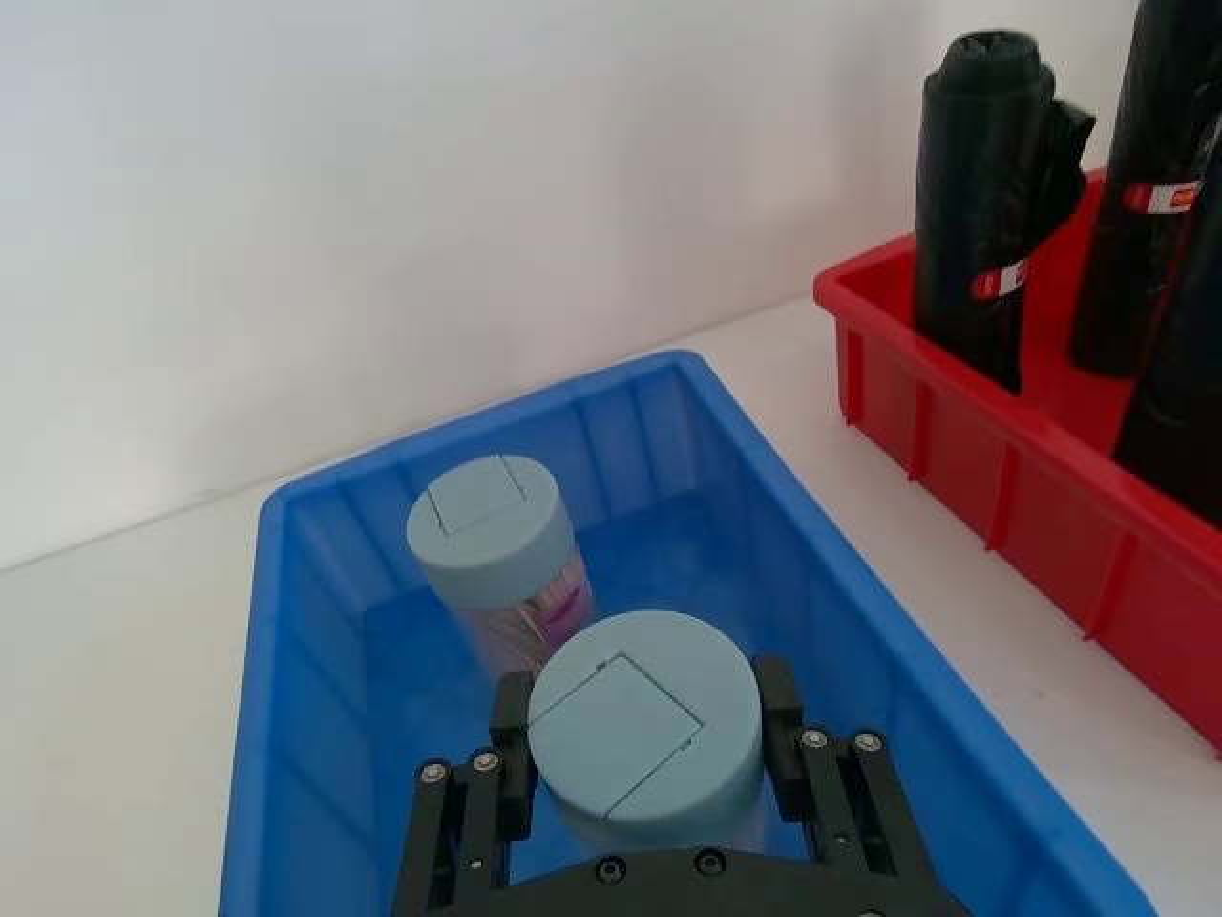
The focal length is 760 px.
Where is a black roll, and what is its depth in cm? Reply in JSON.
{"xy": [999, 176], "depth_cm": 23.0}
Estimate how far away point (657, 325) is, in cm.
42.4
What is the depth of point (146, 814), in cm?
26.3
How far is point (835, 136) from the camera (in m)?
0.40
